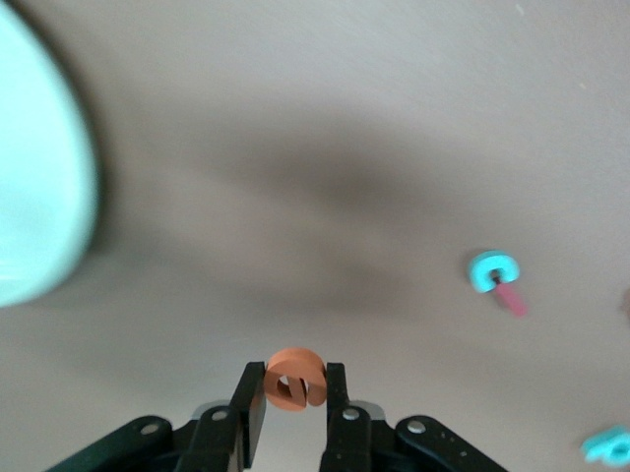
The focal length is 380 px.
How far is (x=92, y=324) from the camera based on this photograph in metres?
0.258

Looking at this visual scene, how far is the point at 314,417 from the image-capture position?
0.909 feet

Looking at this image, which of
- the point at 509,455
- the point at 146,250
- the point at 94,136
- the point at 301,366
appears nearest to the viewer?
the point at 301,366

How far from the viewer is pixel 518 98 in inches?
7.39

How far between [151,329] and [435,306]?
188 mm

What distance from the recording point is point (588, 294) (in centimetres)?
22.5

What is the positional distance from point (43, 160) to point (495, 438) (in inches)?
13.49

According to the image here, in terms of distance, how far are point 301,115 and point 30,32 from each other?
129 mm

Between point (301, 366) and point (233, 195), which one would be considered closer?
point (301, 366)

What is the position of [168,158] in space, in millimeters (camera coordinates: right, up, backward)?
(-83, 45, -211)

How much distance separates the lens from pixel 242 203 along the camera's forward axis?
0.716 feet

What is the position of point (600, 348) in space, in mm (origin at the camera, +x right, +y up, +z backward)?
(179, -69, -239)

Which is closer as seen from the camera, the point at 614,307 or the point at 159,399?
the point at 614,307

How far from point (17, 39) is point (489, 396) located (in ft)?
1.111

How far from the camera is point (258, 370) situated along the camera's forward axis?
0.152 meters

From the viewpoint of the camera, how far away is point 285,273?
0.234m

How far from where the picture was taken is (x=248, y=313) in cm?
24.6

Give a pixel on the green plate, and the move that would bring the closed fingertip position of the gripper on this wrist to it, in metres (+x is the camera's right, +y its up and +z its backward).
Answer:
[39,166], offset (-0.144, 0.103, -0.046)
